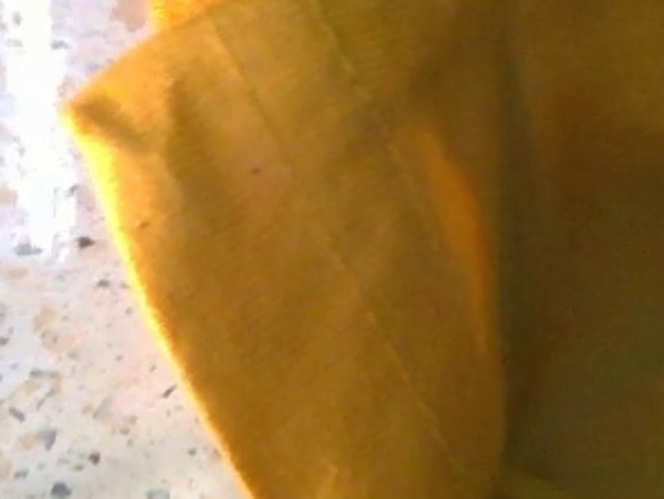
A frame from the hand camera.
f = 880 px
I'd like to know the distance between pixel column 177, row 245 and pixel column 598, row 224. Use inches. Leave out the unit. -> 2
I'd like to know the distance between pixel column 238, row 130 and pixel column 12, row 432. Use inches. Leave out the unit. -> 2
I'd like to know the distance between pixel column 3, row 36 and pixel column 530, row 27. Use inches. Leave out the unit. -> 2
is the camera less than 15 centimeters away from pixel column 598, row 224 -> yes
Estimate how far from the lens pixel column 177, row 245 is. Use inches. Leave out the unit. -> 3
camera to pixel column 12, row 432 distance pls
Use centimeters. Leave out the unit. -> 10
